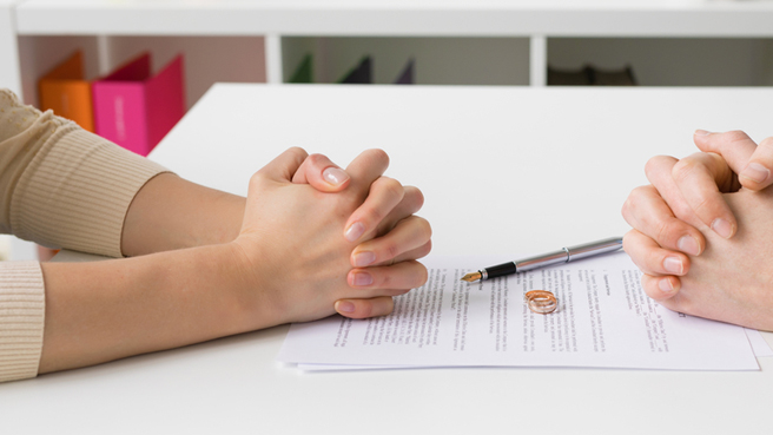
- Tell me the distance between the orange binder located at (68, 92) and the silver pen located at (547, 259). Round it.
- 4 feet
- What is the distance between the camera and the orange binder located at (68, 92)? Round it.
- 6 feet
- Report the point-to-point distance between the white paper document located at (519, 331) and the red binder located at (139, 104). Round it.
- 4 feet
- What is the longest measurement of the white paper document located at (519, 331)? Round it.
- 1 foot
